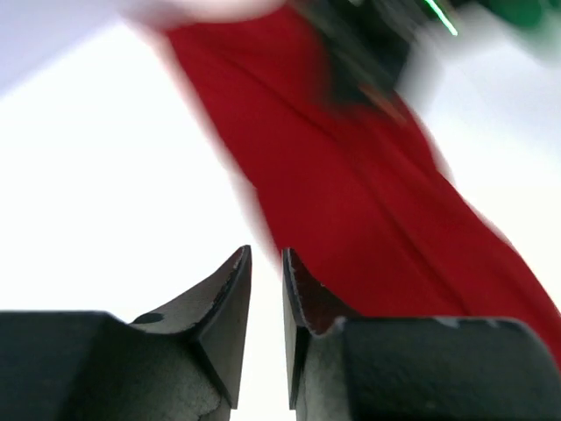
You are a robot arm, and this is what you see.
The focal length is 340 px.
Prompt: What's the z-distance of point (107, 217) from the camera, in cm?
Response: 36.5 centimetres

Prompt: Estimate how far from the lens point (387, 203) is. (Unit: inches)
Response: 14.9 inches

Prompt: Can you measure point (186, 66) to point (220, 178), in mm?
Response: 143 millimetres

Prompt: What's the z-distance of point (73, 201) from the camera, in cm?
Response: 36.9 centimetres

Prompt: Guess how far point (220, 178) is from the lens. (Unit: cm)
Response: 38.1 centimetres

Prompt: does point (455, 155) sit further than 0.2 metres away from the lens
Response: Yes

